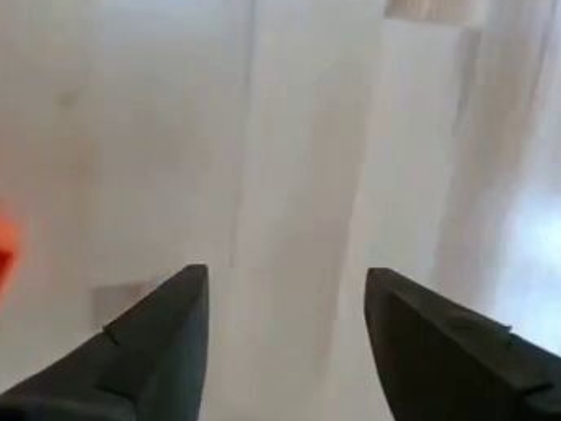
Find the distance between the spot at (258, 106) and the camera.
Approx. 15 cm
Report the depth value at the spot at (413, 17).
Approx. 17 cm
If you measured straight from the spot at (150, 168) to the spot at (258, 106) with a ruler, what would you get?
Approx. 4 cm
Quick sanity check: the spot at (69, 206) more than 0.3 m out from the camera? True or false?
False
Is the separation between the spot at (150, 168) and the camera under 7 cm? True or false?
False
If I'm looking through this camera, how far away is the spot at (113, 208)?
Approx. 14 cm
